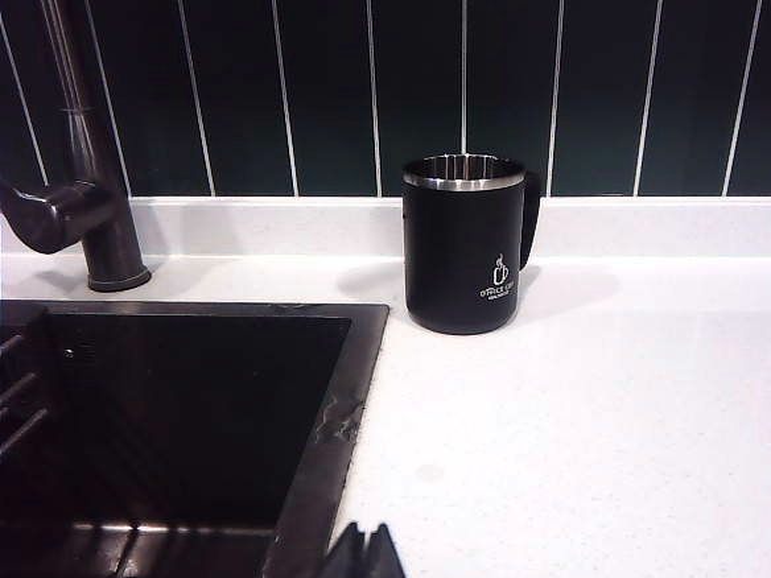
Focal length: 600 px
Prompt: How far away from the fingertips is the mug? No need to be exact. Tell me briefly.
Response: About 0.30 m from the mug.

